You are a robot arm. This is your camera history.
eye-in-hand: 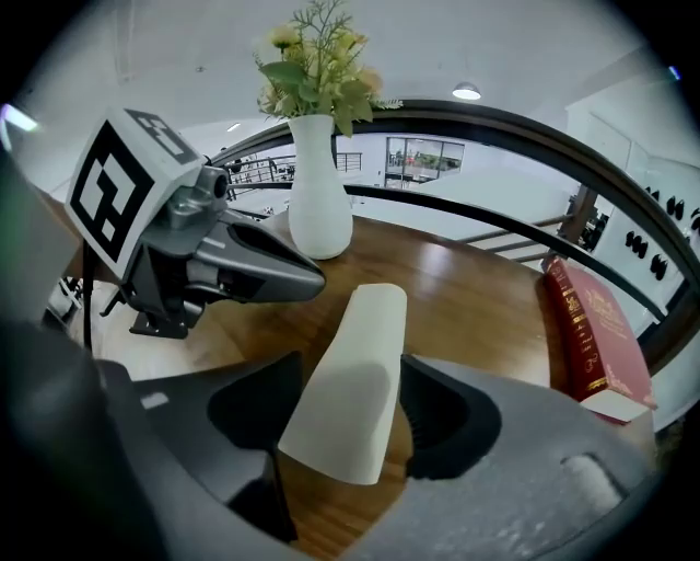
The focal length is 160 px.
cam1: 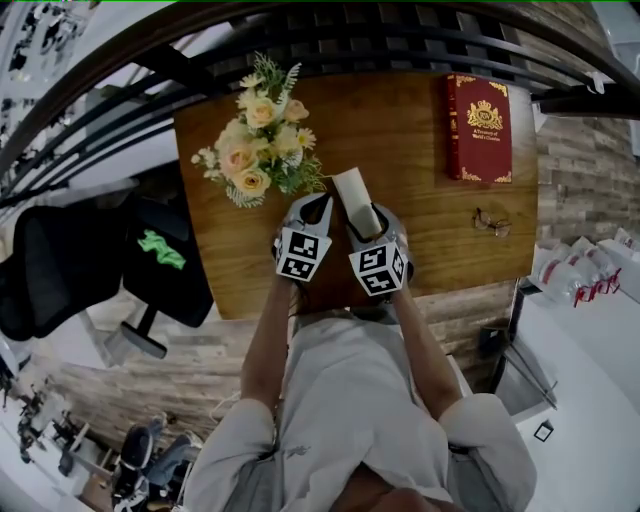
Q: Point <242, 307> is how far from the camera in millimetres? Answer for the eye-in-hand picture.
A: 193 millimetres
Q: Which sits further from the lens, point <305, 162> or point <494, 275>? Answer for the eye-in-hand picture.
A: point <494, 275>
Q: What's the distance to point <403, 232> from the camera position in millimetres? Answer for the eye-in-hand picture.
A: 335 millimetres
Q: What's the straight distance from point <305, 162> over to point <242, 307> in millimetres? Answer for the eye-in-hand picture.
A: 204 millimetres
